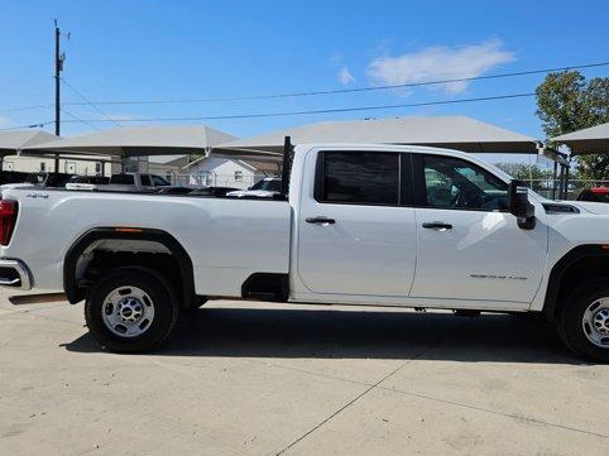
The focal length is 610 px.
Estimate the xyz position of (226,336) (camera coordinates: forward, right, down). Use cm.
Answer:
(643, -80, 113)

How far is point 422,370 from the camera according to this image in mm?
5269

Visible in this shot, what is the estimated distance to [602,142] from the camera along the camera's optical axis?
59.2ft

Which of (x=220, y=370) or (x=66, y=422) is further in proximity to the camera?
(x=220, y=370)

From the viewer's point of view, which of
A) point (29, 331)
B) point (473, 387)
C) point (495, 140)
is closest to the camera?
point (473, 387)

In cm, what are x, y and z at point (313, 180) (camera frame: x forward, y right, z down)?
(560, 9, -44)

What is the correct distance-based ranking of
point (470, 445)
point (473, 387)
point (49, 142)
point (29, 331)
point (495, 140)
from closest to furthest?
point (470, 445) → point (473, 387) → point (29, 331) → point (495, 140) → point (49, 142)

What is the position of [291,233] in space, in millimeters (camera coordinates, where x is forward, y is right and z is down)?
(5450, -115, 44)

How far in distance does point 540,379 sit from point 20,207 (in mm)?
4771

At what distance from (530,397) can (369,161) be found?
8.11ft

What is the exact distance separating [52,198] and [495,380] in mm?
4183

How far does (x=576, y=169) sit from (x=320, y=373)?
47408mm

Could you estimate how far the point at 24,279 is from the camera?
5.61m

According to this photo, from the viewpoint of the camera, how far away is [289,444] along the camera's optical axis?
12.6ft

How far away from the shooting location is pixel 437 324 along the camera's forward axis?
709 cm

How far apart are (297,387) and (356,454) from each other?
1211mm

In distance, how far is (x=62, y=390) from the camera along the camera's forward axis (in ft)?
15.6

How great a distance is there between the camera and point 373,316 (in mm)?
7463

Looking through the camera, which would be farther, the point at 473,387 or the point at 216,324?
the point at 216,324

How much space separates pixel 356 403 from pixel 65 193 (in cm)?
321

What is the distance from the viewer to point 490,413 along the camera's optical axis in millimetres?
4311

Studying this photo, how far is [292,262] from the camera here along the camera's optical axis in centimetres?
549
